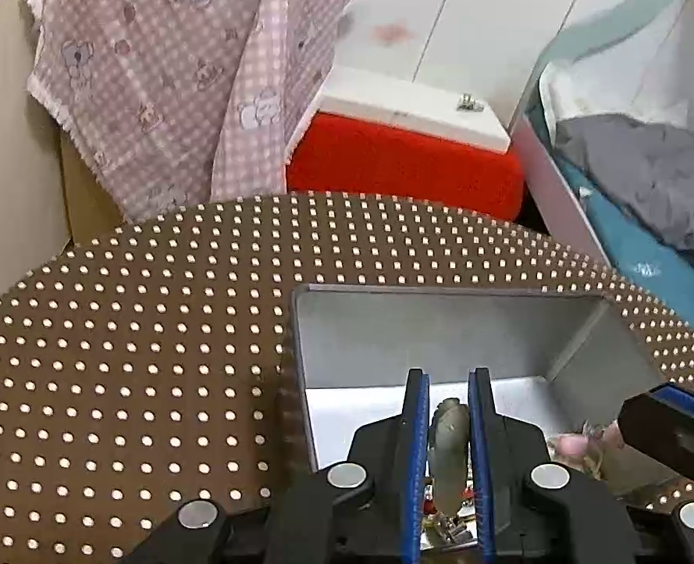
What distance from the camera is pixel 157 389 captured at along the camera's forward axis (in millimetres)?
190

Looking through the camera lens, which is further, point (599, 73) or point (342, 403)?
point (599, 73)

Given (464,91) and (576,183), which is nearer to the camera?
(576,183)

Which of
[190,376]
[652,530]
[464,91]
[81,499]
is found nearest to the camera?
[652,530]

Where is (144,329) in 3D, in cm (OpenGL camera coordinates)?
(-9.4, -2.2, -21.0)

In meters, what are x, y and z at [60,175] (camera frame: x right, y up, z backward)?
(-0.642, 0.218, -0.913)

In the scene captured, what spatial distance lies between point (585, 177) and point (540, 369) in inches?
42.01

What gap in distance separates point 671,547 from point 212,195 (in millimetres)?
822

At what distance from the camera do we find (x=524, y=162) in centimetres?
137.5

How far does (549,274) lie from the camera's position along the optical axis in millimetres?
302

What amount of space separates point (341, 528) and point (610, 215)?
1125 mm

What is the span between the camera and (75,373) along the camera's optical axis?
0.183m

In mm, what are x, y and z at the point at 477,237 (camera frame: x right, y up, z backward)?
(87, 30, -315)

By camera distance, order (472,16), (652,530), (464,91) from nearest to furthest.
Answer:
(652,530)
(472,16)
(464,91)

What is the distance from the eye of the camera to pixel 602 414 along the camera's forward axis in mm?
189

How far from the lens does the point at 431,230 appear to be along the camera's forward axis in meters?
0.312

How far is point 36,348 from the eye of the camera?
0.609 feet

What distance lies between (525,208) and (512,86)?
16.44 inches

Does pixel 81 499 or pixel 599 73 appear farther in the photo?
pixel 599 73

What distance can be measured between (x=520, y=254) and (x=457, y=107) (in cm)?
115.8

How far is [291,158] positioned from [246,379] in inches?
43.19

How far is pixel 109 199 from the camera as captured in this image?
3.047ft

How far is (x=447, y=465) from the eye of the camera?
110 mm
